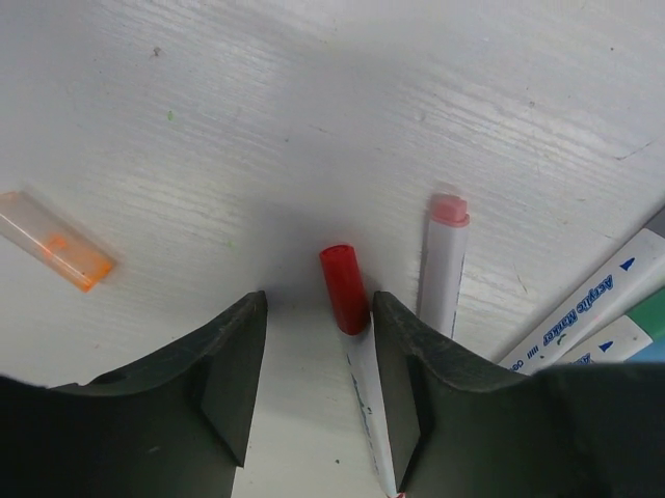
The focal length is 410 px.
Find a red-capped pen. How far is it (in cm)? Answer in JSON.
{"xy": [344, 288], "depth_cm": 14.3}
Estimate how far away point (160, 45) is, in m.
0.12
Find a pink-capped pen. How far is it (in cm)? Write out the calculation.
Position in the image: (445, 258)
Edge pixels: (421, 262), (462, 267)
Size in pixels = √((462 - 421)² + (267 - 262)²) = 41 px
Physical size ≈ 1.5 cm
Distance = focal length · physical size / size in pixels = 410 · 1.5 / 41 = 15.0 cm
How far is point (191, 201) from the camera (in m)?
0.14
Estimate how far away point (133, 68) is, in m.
0.12
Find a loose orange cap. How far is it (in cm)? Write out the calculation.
Position in the image: (57, 241)
Edge pixels: (38, 259), (65, 221)
Size in pixels = √((65 - 38)² + (259 - 221)²) = 47 px
Physical size ≈ 1.6 cm
Distance = focal length · physical size / size in pixels = 410 · 1.6 / 47 = 14.0 cm
